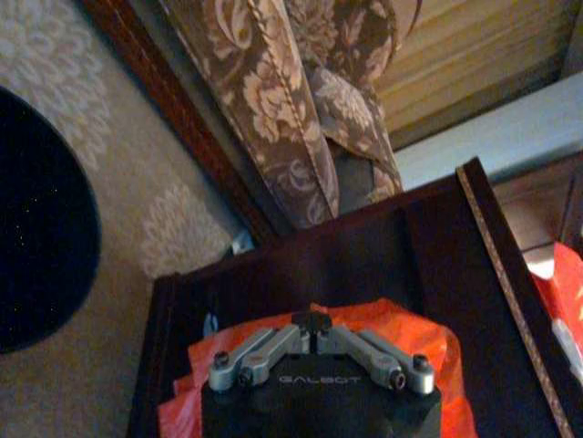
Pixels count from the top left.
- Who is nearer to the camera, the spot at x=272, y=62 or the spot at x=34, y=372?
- In this photo, of the spot at x=272, y=62 and the spot at x=34, y=372, the one closer to the camera is the spot at x=34, y=372.
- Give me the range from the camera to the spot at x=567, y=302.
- The distance between the camera and the spot at x=567, y=302 comes out to 46.0 cm.
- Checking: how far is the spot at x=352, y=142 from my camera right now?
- Along the camera's viewing axis, the spot at x=352, y=142 is 127.3 cm out.
